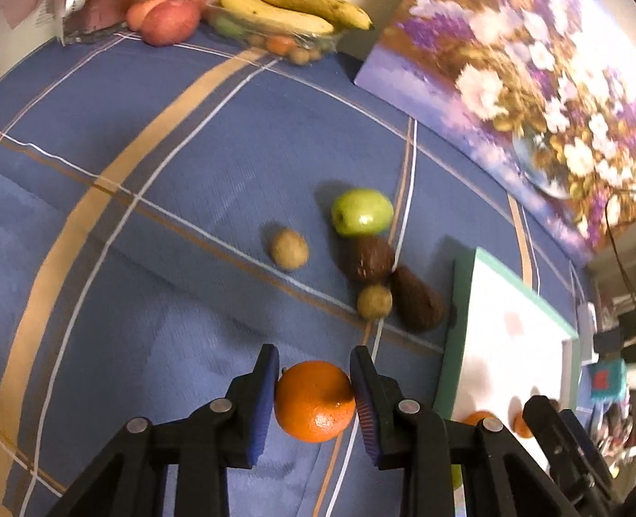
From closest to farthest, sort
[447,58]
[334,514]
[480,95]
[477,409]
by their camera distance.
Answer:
[334,514]
[477,409]
[447,58]
[480,95]

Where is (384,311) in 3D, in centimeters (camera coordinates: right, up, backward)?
(4.6, -3.6, -18.8)

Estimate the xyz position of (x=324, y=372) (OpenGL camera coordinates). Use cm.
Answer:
(0.3, -4.5, -10.6)

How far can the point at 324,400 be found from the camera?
9.8 cm

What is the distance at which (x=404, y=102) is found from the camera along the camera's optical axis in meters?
0.330

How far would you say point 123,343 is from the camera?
0.134 meters

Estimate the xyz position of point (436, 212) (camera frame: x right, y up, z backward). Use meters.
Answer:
(0.122, 0.049, -0.272)

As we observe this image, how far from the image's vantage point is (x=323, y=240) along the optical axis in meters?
0.211

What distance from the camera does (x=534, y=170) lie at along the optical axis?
0.333 m

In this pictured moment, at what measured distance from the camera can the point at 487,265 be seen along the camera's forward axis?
0.246m

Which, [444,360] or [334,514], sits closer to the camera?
[334,514]

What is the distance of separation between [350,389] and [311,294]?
9.2 centimetres

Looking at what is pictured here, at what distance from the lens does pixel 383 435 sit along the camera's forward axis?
0.215ft

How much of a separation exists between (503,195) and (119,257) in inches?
18.88

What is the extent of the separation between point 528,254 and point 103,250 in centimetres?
47.3

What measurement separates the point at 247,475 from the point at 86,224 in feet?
0.650

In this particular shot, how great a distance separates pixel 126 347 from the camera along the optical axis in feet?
0.439

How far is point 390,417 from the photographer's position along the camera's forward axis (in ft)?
0.234

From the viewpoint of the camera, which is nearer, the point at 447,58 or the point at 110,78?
the point at 110,78

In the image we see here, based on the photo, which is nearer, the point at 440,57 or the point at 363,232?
the point at 363,232

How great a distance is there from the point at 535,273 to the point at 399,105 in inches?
11.76

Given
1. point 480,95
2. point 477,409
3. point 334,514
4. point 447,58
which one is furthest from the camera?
point 480,95

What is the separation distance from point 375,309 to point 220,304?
10.1 cm
